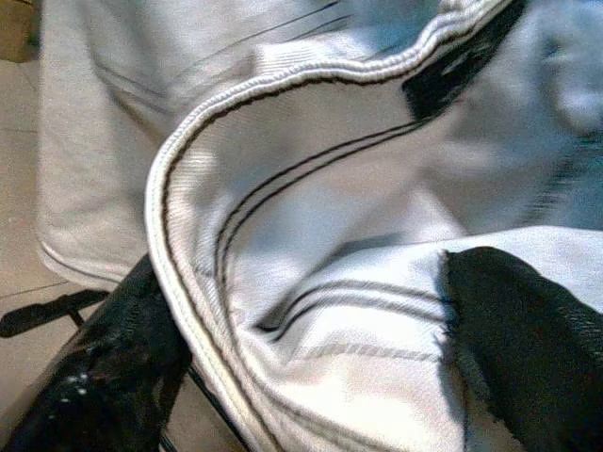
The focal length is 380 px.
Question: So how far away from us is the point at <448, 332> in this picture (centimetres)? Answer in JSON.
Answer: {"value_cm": 9.3}

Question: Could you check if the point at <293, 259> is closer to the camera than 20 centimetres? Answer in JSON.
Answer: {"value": true}

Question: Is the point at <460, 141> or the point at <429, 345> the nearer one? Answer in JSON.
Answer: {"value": "point at <429, 345>"}

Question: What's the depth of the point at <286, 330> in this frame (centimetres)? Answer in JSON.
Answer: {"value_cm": 9.0}

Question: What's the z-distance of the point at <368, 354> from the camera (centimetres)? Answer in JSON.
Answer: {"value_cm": 8.6}

